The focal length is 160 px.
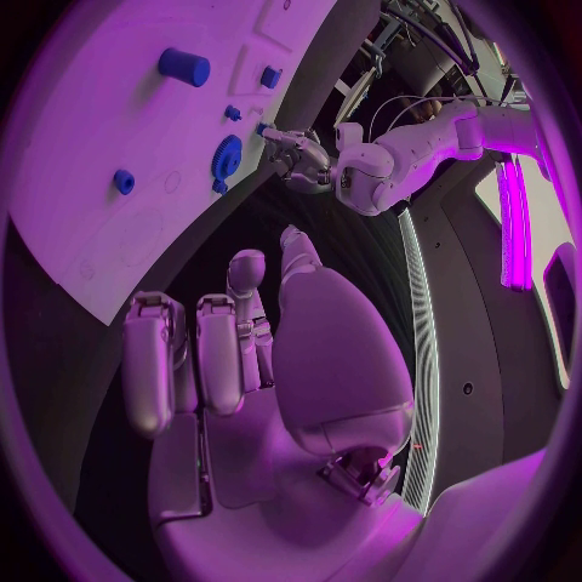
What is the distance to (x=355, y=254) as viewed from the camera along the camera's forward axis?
3.545 feet

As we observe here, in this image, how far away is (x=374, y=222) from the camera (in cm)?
157.7

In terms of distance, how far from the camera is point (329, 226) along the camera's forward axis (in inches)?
39.80

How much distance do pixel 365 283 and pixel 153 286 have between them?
3.610 feet

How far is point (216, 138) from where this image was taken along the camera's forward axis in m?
0.165

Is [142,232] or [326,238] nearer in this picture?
[142,232]

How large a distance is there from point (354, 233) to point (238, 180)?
43.30 inches

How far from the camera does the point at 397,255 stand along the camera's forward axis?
1664 millimetres

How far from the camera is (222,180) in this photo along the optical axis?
0.222 m

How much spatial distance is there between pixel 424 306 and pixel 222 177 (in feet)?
6.251

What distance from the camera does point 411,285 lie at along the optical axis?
5.189 feet

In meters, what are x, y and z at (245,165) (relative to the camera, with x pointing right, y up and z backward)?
(-0.084, 0.207, -0.294)

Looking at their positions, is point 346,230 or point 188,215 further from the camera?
point 346,230

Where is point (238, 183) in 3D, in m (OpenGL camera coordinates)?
(-0.108, 0.194, -0.330)

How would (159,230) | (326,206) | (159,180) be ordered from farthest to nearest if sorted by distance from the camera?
(326,206)
(159,230)
(159,180)

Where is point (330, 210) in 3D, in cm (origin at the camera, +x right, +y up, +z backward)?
(31.9, 46.6, -110.4)

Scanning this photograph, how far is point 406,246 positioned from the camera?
1.976m

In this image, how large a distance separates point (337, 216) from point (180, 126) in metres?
1.180

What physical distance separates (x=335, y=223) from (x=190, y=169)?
104.7 cm

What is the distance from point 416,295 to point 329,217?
129.0 centimetres

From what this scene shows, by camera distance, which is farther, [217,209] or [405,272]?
[405,272]

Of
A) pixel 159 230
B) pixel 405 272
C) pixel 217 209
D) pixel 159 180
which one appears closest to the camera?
pixel 159 180

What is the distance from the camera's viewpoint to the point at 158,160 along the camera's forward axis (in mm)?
106
